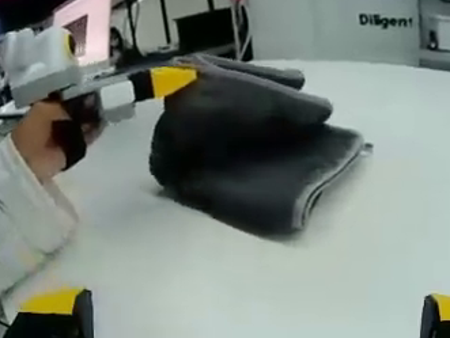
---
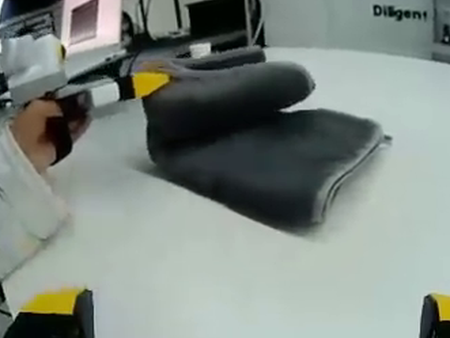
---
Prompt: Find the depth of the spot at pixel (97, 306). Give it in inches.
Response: 7.5 inches.

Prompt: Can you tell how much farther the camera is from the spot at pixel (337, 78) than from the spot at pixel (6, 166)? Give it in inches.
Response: 16.4 inches.

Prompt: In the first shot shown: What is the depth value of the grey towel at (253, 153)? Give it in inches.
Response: 12.2 inches.

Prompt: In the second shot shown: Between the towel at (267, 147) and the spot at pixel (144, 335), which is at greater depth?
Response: The towel at (267, 147).

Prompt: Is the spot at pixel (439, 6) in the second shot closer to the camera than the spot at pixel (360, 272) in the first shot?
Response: No.

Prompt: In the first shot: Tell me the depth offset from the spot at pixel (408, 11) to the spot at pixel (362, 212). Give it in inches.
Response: -64.2 inches.

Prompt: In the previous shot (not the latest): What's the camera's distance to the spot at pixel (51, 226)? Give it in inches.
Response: 9.0 inches.

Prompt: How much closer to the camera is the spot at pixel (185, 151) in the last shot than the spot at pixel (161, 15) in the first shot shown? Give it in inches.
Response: 152.8 inches.

